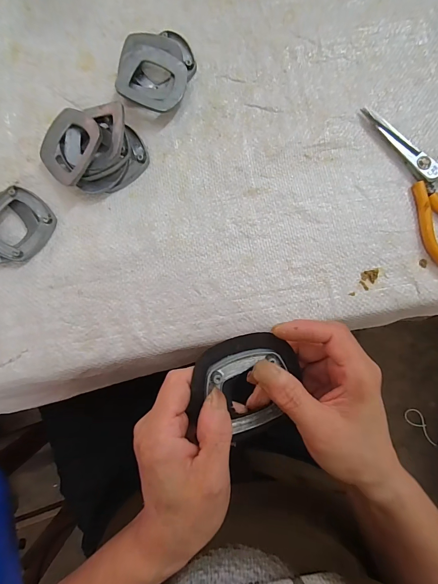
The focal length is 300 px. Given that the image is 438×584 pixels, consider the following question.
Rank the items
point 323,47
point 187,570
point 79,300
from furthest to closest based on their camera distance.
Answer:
point 323,47 > point 79,300 > point 187,570

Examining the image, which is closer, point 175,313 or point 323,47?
point 175,313

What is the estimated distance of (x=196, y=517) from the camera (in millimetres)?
172

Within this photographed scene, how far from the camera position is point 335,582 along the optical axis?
19.2 cm

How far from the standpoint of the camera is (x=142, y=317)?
27.3cm

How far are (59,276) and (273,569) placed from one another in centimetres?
29.1

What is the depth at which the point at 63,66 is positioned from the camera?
0.988 ft

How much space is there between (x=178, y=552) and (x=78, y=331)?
0.183 m

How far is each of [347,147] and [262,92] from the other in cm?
10.0

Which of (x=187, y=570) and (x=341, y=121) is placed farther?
(x=341, y=121)

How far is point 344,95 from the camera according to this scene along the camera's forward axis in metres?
0.296

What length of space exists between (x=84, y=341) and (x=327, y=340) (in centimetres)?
20.7

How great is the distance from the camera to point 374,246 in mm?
280

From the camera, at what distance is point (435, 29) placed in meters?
0.306

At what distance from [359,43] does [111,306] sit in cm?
35.8

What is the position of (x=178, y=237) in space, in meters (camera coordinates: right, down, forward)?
(-0.038, -0.051, 0.282)

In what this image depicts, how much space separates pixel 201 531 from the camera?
0.176 m

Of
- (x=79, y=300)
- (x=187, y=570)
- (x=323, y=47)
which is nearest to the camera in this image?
(x=187, y=570)

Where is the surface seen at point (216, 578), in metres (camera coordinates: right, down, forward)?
(-0.002, 0.205, 0.215)

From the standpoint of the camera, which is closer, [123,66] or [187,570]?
[187,570]

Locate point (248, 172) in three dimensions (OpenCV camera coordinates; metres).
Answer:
(0.029, -0.115, 0.288)

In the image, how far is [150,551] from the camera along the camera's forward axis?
183 millimetres

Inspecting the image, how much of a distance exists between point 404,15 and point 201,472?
45.3 cm
